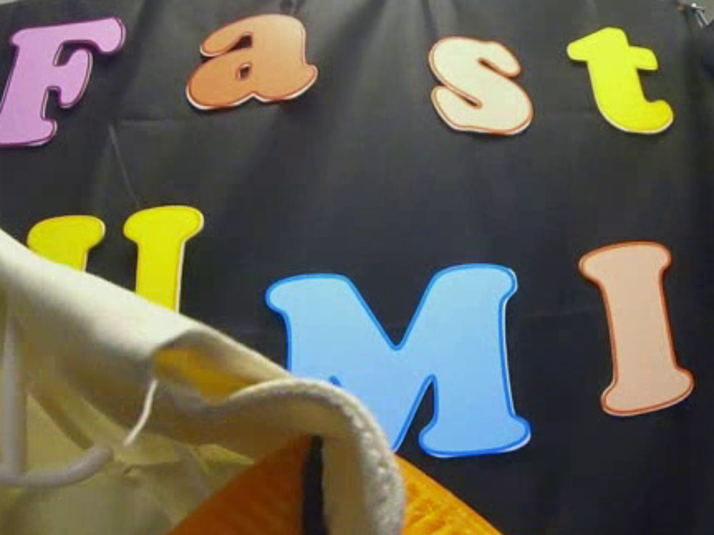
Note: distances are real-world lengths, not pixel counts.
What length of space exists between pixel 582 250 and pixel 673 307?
7.39 inches

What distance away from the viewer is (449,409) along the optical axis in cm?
66.1

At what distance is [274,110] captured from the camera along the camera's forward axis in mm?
812

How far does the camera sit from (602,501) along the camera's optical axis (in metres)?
0.63

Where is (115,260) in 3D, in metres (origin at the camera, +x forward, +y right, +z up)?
(0.729, -0.357, 0.004)

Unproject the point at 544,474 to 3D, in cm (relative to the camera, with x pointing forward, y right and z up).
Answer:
(63.9, 25.1, -32.2)

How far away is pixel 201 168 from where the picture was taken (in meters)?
0.78

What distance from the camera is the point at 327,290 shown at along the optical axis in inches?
28.02

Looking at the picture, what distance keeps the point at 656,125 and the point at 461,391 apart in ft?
2.12

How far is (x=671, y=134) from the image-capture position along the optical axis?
2.720 ft

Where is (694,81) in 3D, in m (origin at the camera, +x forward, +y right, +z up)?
(0.875, 0.709, 0.409)

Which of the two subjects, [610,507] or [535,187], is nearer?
[610,507]

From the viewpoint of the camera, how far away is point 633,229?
762mm

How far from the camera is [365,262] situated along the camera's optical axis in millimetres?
727

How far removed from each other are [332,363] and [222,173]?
362mm

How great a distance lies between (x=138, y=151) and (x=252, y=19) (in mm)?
366

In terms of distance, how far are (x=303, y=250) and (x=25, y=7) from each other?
3.015ft

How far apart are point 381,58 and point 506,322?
54.0 cm

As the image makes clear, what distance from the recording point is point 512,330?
69.9 centimetres

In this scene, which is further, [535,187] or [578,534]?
[535,187]
